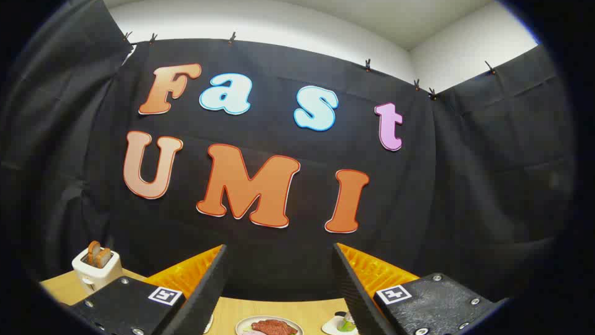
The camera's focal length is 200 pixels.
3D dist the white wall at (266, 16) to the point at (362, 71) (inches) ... 45
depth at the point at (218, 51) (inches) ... 32
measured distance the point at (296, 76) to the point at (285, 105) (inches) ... 8
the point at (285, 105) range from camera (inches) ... 32
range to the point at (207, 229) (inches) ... 26
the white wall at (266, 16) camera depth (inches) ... 50
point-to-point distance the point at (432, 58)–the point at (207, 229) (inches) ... 93
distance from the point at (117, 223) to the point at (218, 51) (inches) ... 42
